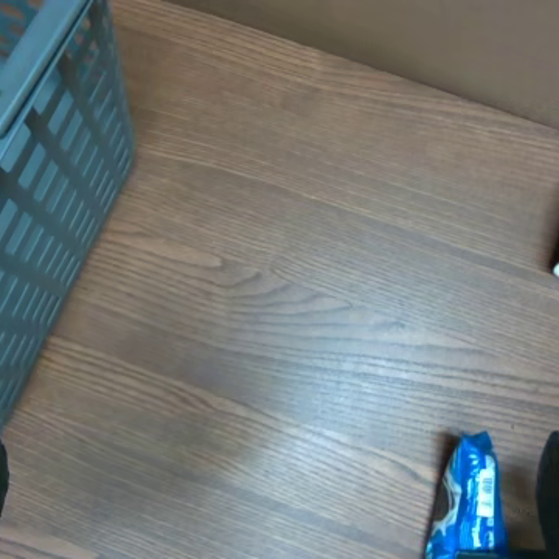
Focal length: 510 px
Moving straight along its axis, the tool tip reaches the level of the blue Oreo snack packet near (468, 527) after 21.6 centimetres.
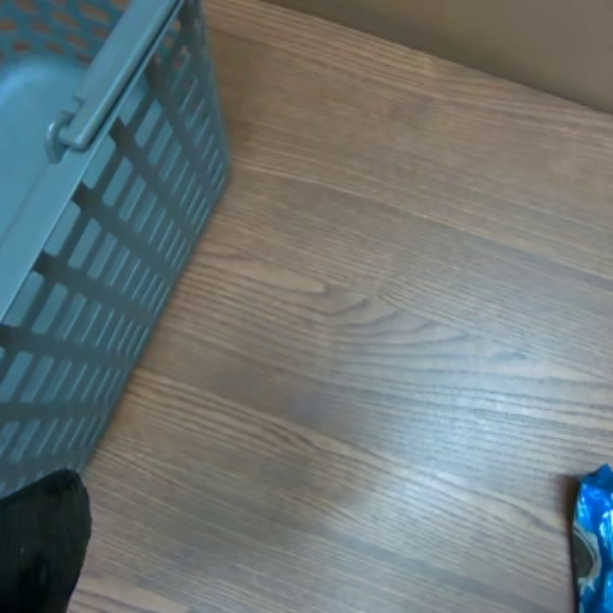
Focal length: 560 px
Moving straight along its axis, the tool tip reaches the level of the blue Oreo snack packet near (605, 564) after 22.6 centimetres.
